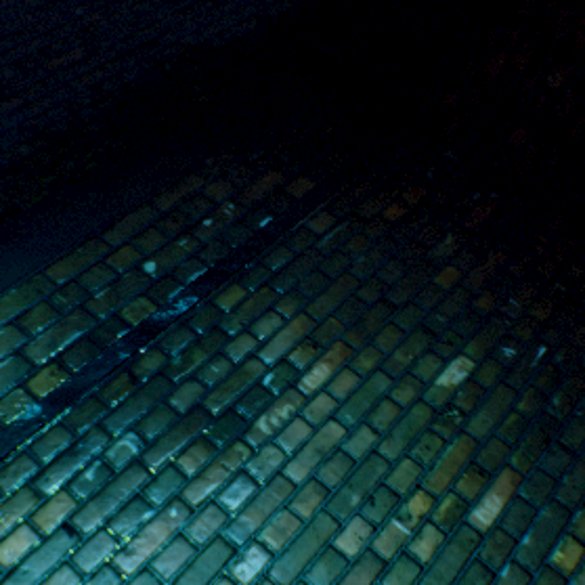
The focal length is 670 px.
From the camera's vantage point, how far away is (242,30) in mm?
3708

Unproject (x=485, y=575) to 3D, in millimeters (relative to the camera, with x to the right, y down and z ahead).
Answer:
(610, 900, 2031)

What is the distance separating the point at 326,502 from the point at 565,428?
935mm

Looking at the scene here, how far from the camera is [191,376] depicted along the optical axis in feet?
7.82

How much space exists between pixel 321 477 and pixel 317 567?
0.97ft

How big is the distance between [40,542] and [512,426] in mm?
1624

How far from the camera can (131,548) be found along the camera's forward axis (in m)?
1.99

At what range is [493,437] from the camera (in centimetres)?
234

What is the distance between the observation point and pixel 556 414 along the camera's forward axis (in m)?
2.42

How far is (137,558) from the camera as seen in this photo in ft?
6.48

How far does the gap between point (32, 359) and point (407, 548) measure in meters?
1.44

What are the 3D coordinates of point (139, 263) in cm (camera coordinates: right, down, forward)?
(-60, -10, 268)

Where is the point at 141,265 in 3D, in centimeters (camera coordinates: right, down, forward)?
(-59, -9, 268)

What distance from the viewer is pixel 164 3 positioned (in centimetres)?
378

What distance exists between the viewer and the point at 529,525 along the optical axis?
7.04 feet

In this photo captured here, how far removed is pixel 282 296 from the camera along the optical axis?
8.65 ft
